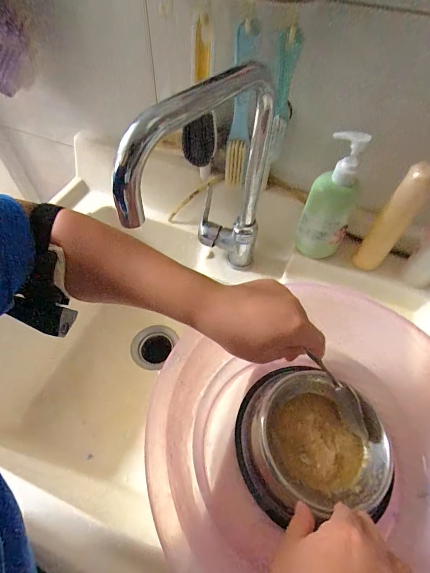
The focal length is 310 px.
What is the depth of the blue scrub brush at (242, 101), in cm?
43.9
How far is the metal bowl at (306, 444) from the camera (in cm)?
32.6
